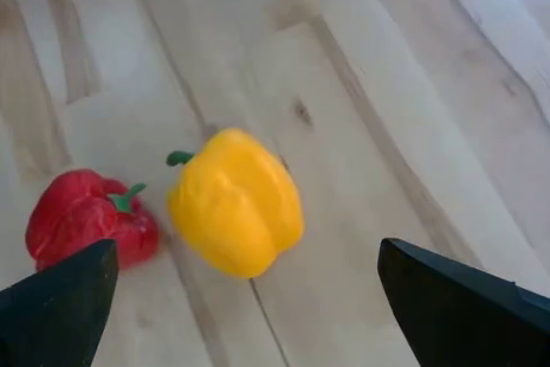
Input: Is the gripper more to the left than the red pepper at column 86, row 220 is? (Y/N)
Output: N
Input: How much further along its pointing direction must the tool tip go to reach the level of the red pepper at column 86, row 220 in metres? Roughly is fine. Digits only.
Output: 0.11
Input: Along the approach vector, what's the offset from the TCP to the yellow pepper at column 235, row 203 in metres? Roughly is fine. Digits only.
Output: 0.09
Input: Check whether the end effector's approach axis comes within 0.038m of the yellow pepper at column 235, row 203. (Y/N)
Output: Y
